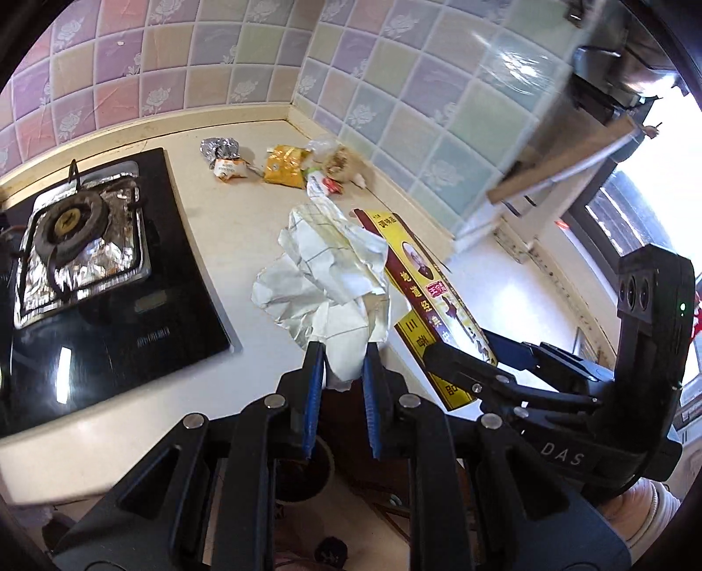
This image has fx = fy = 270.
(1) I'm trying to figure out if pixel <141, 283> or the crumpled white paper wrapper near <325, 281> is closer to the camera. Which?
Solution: crumpled white paper wrapper near <325, 281>
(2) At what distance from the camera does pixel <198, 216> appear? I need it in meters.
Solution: 0.323
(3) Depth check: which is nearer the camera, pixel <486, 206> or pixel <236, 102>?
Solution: pixel <486, 206>
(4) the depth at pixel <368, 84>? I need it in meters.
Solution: 0.402
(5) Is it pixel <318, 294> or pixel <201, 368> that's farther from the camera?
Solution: pixel <201, 368>
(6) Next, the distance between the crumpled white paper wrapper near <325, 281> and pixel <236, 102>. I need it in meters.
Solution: 0.587
